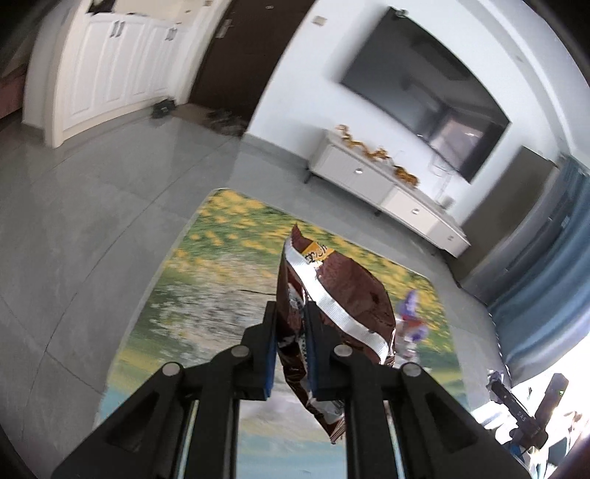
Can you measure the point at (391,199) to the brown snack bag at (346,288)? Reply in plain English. Around 1774 millimetres.
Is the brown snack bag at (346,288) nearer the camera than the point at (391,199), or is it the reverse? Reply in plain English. The brown snack bag at (346,288) is the nearer one.
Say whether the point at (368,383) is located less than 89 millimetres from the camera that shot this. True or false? True
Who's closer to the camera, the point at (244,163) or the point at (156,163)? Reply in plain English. The point at (156,163) is closer.
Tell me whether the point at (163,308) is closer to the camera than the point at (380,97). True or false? True
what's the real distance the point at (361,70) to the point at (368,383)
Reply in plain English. Around 1861 millimetres, point to point.
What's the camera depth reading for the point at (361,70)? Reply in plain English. It's about 1232 millimetres away.
